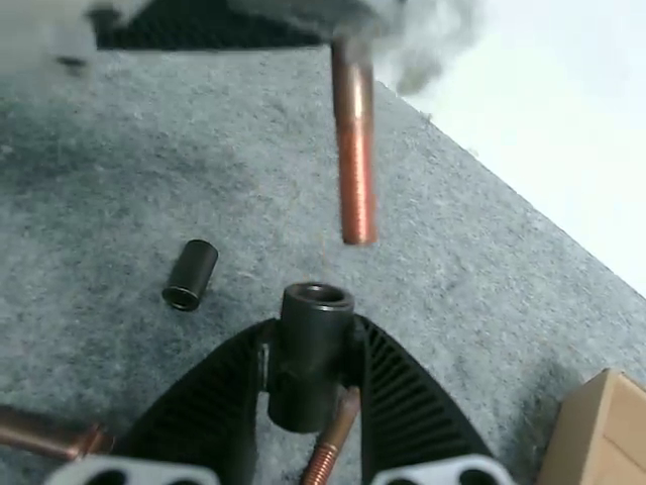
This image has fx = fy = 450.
farther from viewpoint the point at <454, 266> vs the point at <474, 174> ... The point at <474, 174>
